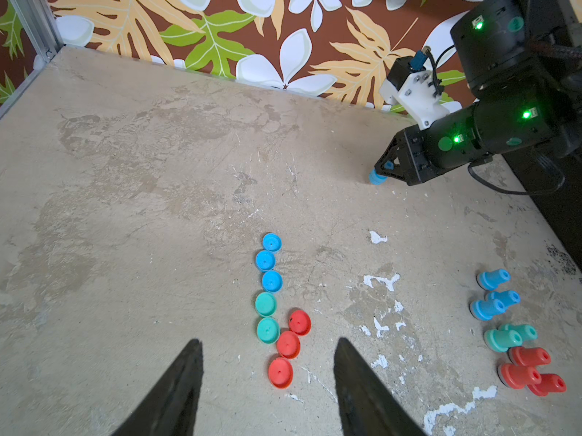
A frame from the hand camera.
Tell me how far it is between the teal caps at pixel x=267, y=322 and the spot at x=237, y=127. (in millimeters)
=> Close to 314 millimeters.
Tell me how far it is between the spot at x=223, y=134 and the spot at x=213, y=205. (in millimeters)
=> Close to 140 millimeters.
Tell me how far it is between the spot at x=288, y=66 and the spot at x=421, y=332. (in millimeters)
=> Close to 525 millimeters.
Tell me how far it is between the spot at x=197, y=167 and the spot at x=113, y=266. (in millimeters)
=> Close to 172 millimeters.
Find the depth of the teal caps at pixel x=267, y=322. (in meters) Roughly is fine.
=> I'd estimate 0.28 meters.
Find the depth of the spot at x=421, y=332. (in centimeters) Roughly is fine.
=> Somewhere near 34 centimeters.
